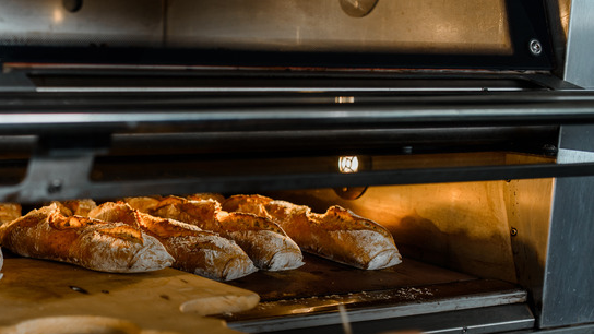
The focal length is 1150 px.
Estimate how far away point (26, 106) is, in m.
0.99
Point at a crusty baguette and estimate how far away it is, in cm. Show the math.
Pixel: (327, 231)
Edges: (226, 199), (401, 258)
Apparent size = √((401 - 226)² + (258 - 199)²) = 185 px
Real size ≈ 23.0 cm
Depth = focal length · real size / apparent size = 1150 · 23.0 / 185 = 143.0 cm
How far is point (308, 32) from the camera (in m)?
1.26
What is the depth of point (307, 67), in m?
1.24
